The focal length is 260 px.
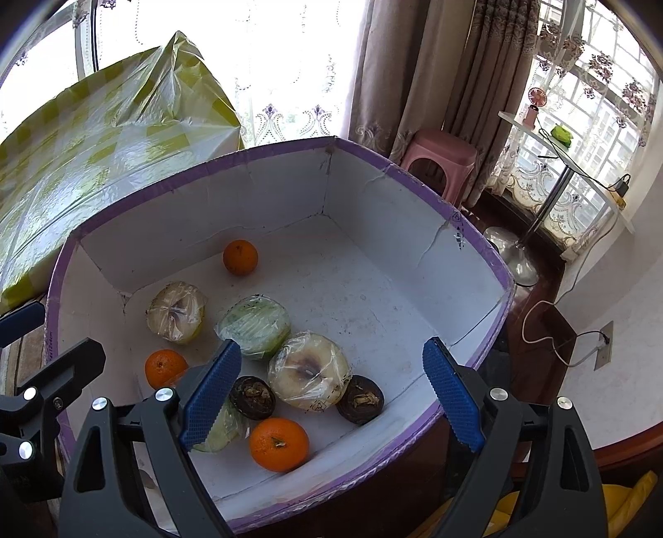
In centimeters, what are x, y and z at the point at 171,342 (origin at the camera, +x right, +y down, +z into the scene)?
(-16.0, 6.7, 20.9)

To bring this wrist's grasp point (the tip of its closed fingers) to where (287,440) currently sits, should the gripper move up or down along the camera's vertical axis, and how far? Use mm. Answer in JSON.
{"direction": "down", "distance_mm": 78}

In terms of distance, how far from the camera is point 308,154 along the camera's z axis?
255 mm

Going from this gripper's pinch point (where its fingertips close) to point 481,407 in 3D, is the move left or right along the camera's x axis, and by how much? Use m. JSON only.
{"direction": "right", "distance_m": 0.045}

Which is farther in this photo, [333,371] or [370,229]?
[370,229]

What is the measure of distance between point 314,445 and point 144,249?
0.806 feet

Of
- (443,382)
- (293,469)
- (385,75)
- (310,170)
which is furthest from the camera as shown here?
(385,75)

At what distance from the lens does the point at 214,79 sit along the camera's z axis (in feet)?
0.793

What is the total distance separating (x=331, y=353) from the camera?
0.625 ft

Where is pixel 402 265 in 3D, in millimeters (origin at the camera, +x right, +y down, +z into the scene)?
(74, -10, 264)

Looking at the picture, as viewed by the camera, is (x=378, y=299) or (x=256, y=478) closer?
(x=256, y=478)

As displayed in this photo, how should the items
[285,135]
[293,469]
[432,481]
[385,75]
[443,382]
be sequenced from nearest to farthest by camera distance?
[443,382] → [293,469] → [432,481] → [385,75] → [285,135]

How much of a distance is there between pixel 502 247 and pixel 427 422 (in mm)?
1489

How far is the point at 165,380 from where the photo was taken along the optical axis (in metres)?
0.161

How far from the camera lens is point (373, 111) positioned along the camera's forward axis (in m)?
0.849

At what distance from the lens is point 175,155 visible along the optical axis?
21.8cm

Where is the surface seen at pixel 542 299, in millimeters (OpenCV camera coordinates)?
(1160, 139, 1062)

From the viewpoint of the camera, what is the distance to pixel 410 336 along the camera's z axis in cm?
24.4

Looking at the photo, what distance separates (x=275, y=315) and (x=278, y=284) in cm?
6.2

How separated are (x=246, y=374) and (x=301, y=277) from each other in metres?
0.118

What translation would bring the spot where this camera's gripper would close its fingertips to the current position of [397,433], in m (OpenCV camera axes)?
(0.030, 0.040, -0.026)

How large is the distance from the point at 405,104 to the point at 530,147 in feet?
3.045

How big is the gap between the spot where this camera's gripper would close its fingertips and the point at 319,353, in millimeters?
68

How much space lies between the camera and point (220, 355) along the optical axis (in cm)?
9.5

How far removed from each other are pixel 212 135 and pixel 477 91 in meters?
1.327

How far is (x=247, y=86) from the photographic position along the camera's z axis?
2.243 feet

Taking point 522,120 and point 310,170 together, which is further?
point 522,120
